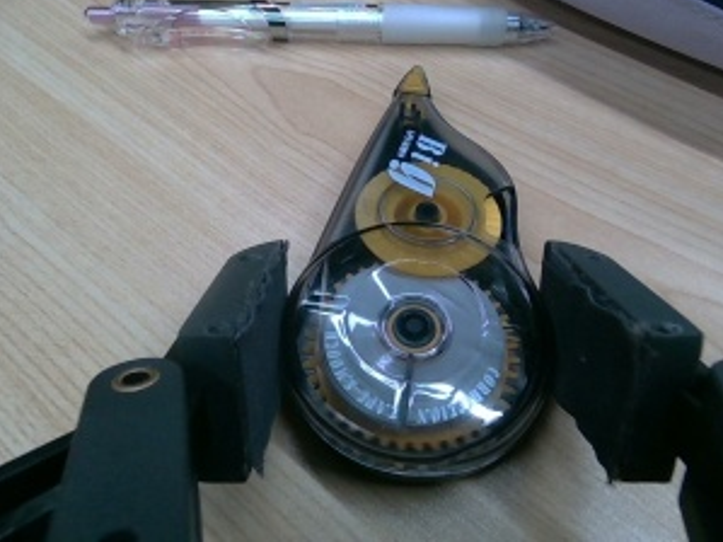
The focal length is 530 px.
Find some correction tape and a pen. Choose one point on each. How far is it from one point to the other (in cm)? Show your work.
Correction tape: pixel (417, 325), depth ≈ 8.1 cm
Pen: pixel (322, 20), depth ≈ 16.3 cm
Difference in the image plane ≈ 8.6 cm
Depth difference = 16.3 - 8.1 = 8.2 cm
Total distance = √(difference in the image plane² + depth difference²) = √(8.6² + 8.2²) = 11.9 cm
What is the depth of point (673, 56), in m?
0.165
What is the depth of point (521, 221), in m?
0.127
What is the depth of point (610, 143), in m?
0.142
